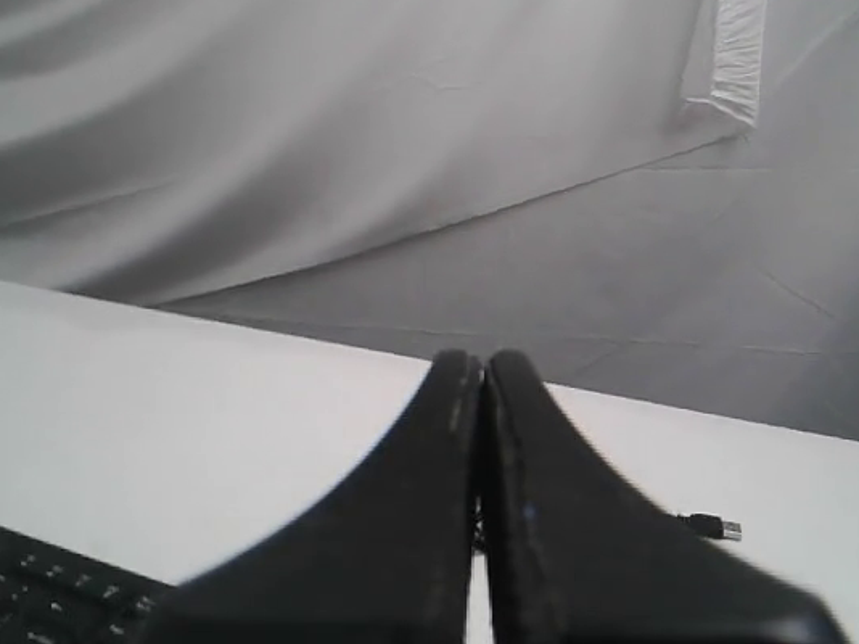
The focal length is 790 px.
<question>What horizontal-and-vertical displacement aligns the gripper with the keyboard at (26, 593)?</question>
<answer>left by 22 centimeters, then down by 24 centimeters</answer>
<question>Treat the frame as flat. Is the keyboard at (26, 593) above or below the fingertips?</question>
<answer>below</answer>
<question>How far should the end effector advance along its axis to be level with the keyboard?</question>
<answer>21 centimeters</answer>
